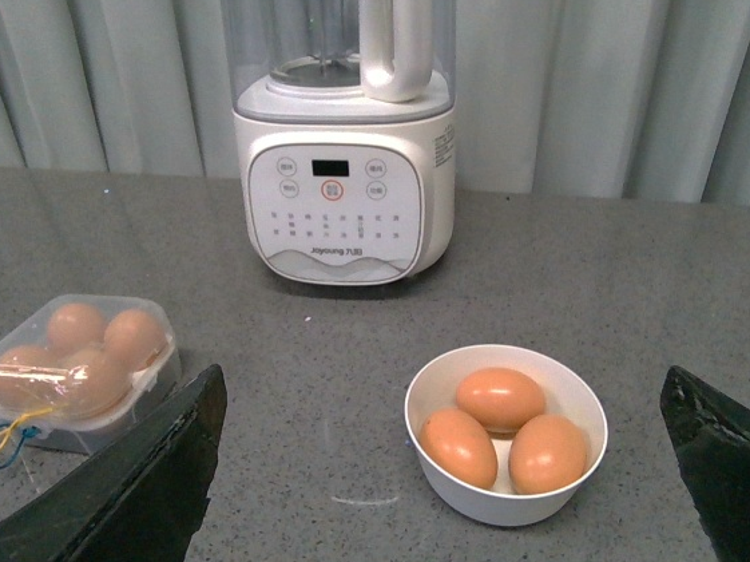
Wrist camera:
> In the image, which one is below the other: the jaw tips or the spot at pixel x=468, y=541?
the spot at pixel x=468, y=541
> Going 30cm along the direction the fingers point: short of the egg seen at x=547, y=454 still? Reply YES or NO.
NO
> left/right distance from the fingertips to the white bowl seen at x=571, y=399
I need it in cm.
right 10.7cm
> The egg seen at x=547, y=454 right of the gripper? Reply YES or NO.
YES
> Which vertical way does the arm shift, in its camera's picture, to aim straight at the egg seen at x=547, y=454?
down
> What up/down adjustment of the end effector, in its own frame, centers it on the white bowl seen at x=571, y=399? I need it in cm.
down 17.6cm
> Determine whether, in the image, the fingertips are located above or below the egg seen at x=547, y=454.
above
